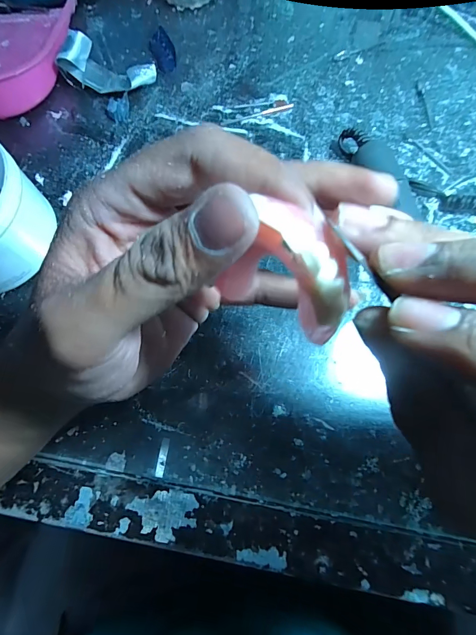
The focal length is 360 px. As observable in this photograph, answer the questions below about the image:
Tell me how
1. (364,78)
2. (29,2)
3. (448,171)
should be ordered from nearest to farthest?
(448,171), (364,78), (29,2)

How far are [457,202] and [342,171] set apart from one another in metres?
0.190

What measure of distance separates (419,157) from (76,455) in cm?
31.5

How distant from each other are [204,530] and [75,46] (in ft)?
1.187

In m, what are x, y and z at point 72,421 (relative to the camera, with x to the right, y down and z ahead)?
(-0.102, 0.064, 0.222)

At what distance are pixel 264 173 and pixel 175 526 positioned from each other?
19.4 centimetres

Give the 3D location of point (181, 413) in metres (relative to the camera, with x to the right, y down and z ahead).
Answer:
(-0.035, 0.059, 0.220)

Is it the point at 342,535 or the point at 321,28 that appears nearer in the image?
the point at 342,535

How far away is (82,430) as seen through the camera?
0.221 metres

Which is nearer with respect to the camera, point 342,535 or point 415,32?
point 342,535

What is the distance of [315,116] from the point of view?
286mm

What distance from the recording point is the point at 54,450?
0.218m

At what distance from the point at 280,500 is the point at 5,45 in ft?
1.391

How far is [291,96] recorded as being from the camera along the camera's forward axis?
294 mm

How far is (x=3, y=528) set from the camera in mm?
833

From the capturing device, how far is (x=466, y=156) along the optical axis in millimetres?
270

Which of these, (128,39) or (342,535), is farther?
(128,39)

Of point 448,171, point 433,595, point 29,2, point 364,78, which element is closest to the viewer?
point 433,595

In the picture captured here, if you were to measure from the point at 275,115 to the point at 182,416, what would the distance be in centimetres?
24.0

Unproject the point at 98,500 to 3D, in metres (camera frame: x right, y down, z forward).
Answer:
(-0.081, 0.107, 0.209)

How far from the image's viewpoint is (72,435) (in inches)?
8.69

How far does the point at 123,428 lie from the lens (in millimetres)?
219

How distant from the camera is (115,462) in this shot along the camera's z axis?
21.5cm
